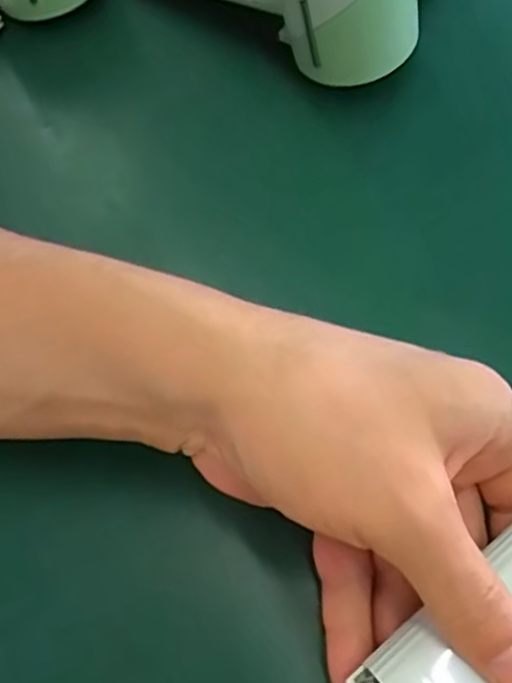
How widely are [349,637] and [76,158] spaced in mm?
257

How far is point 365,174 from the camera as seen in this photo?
32.5cm

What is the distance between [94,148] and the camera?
0.343 m

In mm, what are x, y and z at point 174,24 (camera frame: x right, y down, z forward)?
(-44, -170, 361)

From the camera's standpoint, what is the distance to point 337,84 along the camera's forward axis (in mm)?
323

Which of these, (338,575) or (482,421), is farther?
(338,575)

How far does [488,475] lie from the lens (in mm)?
206

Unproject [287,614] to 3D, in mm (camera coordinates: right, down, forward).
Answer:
(12, 100, 238)

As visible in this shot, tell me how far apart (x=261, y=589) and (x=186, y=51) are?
0.880 feet

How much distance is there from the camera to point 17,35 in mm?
362

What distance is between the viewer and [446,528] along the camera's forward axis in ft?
0.541

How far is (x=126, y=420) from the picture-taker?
210 mm

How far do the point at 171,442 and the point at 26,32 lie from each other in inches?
10.57

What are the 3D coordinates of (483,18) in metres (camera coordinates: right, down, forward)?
(0.123, -0.174, 0.352)

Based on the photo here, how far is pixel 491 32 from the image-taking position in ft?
1.150

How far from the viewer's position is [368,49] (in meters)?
0.301

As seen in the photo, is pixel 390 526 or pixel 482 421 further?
pixel 482 421

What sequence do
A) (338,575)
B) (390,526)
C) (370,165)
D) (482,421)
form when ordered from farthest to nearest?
(370,165) → (338,575) → (482,421) → (390,526)

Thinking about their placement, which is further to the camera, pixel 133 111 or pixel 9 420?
pixel 133 111

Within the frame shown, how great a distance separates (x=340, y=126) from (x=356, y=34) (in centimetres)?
4.7

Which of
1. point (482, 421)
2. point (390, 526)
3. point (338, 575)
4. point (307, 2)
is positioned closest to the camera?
point (390, 526)

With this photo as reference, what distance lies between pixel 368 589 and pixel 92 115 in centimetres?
27.8

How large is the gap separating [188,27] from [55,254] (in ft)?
0.666
